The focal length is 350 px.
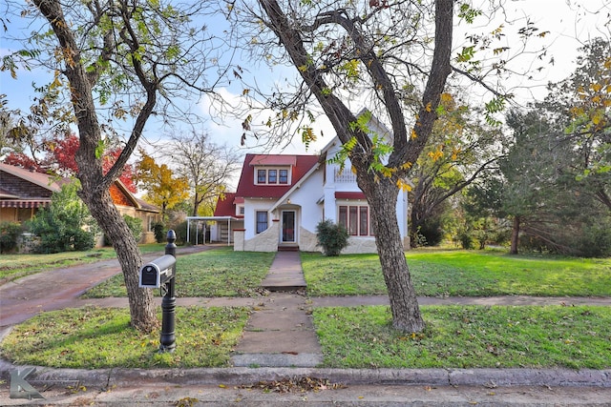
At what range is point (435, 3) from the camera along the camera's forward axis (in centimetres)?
520

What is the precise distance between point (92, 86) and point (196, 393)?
183 inches

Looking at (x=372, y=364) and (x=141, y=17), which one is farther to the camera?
(x=141, y=17)

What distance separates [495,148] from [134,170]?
29555 mm

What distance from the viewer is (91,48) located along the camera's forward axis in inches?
205

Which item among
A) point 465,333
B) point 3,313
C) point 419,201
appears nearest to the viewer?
point 465,333

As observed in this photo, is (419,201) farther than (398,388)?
Yes

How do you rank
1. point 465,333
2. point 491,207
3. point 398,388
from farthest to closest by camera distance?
1. point 491,207
2. point 465,333
3. point 398,388

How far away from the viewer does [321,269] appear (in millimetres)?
11656

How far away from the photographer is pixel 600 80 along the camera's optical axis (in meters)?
5.89

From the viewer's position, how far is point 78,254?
682 inches

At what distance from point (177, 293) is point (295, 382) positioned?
17.1 feet

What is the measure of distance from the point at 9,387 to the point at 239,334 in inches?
105

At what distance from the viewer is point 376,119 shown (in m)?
6.17

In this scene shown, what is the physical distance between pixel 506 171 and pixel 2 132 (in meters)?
20.4

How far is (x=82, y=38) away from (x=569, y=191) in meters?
17.9

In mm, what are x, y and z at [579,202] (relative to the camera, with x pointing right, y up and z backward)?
(12153, 42, -15711)

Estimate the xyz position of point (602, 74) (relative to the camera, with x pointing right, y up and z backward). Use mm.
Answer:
(4927, 2135, -5879)

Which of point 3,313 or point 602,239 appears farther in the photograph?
point 602,239

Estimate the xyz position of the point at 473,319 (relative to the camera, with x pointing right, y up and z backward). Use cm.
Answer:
(282, -196, -597)

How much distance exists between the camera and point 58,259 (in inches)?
579

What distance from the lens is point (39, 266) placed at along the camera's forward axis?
12930mm

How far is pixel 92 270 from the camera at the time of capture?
40.9ft
